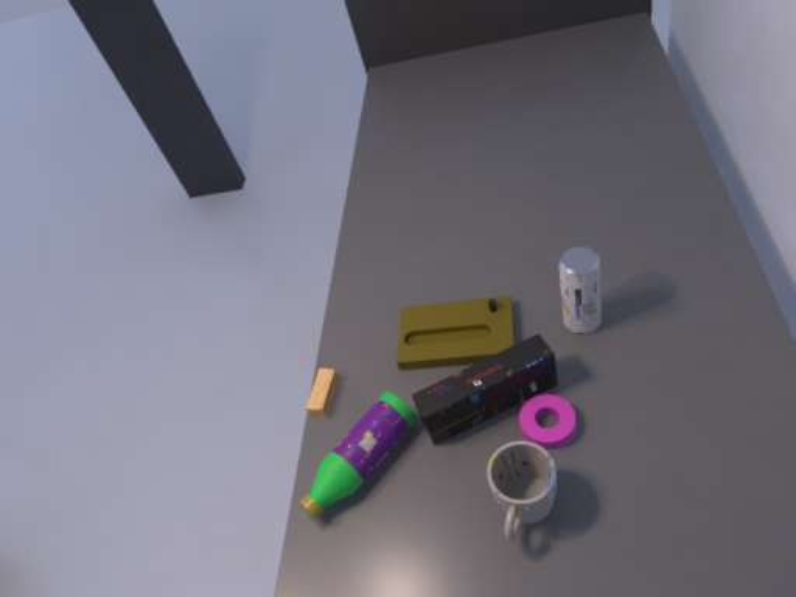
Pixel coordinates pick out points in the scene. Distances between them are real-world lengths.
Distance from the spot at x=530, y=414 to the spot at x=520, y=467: 3.1 in
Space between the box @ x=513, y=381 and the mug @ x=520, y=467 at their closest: 3.3 in
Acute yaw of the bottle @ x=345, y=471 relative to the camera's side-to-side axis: 49°
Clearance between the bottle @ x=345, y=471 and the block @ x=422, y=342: 2.6 in
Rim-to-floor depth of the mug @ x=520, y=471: 2.6 in
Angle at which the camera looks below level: 46°
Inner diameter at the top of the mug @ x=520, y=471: 2.7 in
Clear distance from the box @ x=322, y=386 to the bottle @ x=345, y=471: 2.8 in
